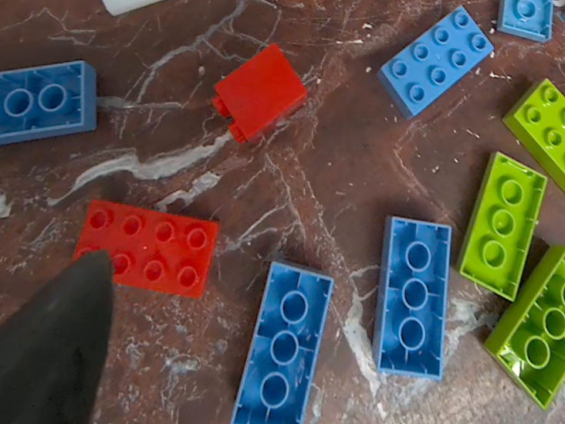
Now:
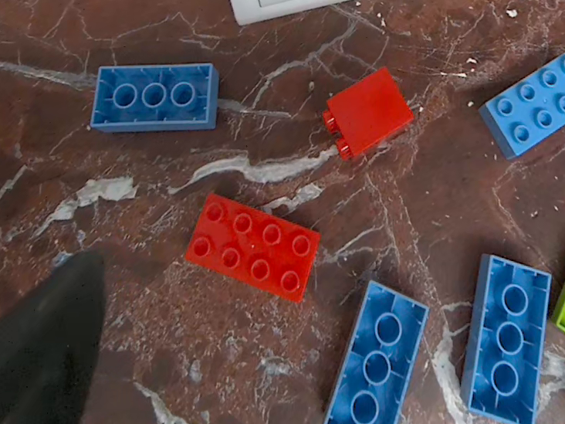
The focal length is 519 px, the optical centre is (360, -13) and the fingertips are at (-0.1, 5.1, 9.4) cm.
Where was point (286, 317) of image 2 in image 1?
[190, 312]
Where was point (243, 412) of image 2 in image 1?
[150, 417]
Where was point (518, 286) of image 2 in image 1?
[421, 243]
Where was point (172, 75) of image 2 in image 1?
[39, 78]
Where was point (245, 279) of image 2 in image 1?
[139, 283]
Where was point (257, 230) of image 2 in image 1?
[148, 231]
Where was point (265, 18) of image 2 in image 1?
[142, 4]
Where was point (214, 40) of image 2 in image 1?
[89, 34]
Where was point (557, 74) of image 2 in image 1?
[449, 30]
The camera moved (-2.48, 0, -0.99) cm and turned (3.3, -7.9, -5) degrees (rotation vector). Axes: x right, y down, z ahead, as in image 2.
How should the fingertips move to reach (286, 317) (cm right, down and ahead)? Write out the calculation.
Match in image 1: (190, 312)
Lens distortion: small
Corrected for the turn = (190, 312) rotated by (-3.3, 7.9, 5) degrees = (233, 328)
Disparity in x = 233 - 286 = -53 px
Pixels from centre = 233 - 360 = -127 px
Depth = (focal length × move right - pixels from centre × move ahead) / disparity = (519 × (-2.48) - (-127) × (-0.99)) / (-53) = (-1287.12 - 125.73) / (-53) = -1412.85 / (-53) = 26.7 cm
Right of the camera ≈ -3.8 cm
Down from the camera ≈ 15.8 cm
From the fingertips = (right, down, depth) - fingertips = (-3.8, 15.8, 26.7) - (-0.1, 5.1, 9.4) = (-3.7, 10.7, 17.3) cm
Is that point where the fingertips would close? no
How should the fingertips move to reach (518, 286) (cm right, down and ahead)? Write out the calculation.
Match in image 1: (421, 243)
Lens distortion: small
Corrected for the turn = (421, 243) rotated by (-3.3, 7.9, 5) degrees = (473, 296)
Disparity in x = 473 - 518 = -45 px
Pixels from centre = 473 - 360 = 113 px
Depth = (focal length × move right - pixels from centre × move ahead) / disparity = (519 × (-2.48) - 113 × (-0.99)) / (-45) = (-1287.12 - (-111.87)) / (-45) = -1175.25 / (-45) = 26.1 cm
Right of the camera ≈ 8.0 cm
Down from the camera ≈ 14.0 cm
From the fingertips = (right, down, depth) - fingertips = (8.0, 14.0, 26.1) - (-0.1, 5.1, 9.4) = (8.1, 8.9, 16.7) cm
Is that point where the fingertips would close? no
